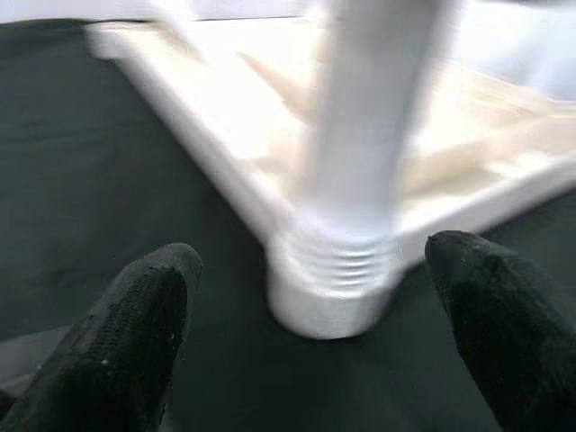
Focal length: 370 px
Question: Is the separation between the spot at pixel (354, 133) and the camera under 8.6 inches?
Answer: Yes

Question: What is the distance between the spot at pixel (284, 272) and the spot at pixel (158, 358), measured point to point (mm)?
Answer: Approximately 94 millimetres.

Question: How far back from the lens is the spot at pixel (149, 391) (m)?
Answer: 0.065 metres.

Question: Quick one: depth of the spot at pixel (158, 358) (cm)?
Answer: Roughly 6.9 centimetres from the viewpoint.

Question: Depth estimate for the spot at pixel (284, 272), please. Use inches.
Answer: About 6.3 inches.

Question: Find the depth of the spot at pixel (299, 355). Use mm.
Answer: Estimated at 160 millimetres.

